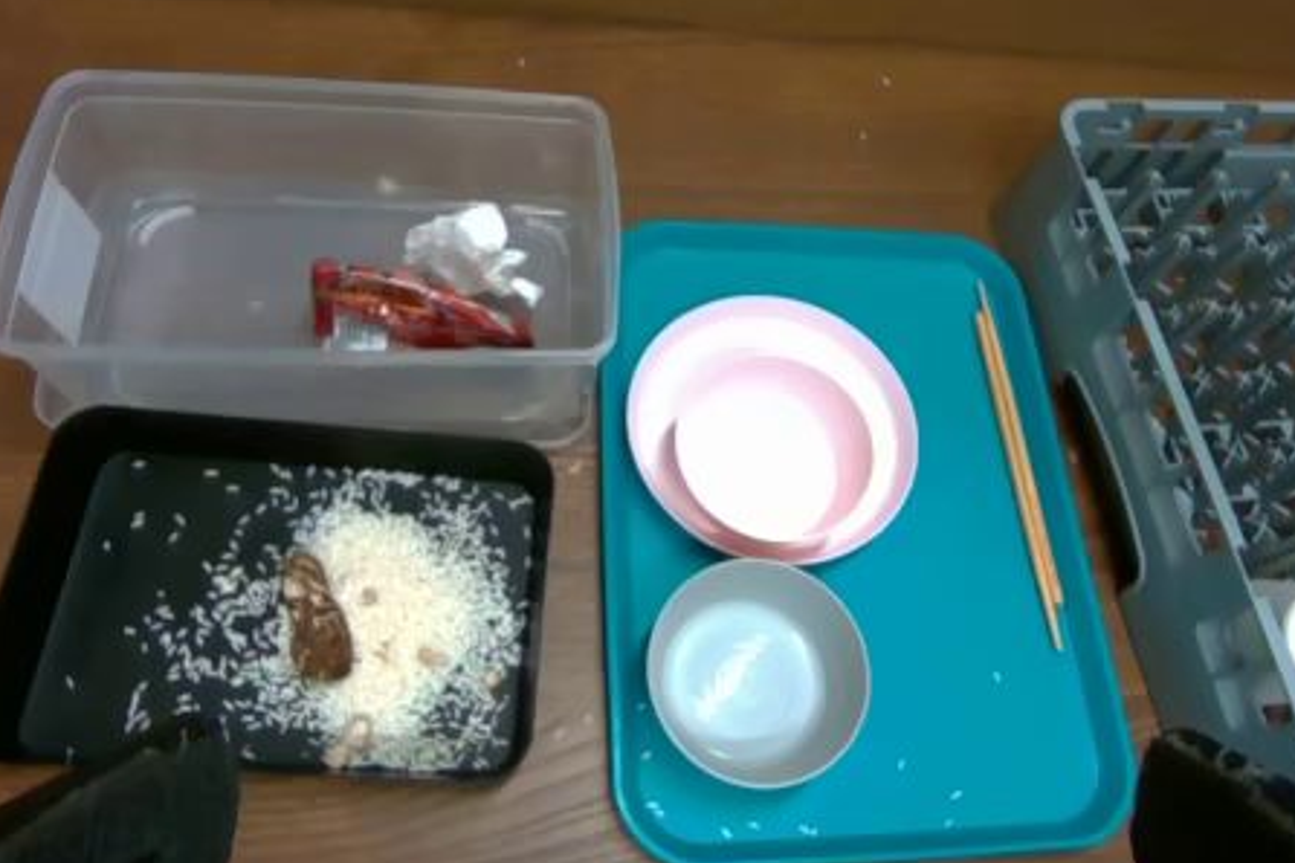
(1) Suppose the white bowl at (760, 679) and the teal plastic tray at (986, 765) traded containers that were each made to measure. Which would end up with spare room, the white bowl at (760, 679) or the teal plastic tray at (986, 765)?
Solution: The white bowl
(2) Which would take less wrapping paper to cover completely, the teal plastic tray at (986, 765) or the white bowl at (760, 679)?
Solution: The white bowl
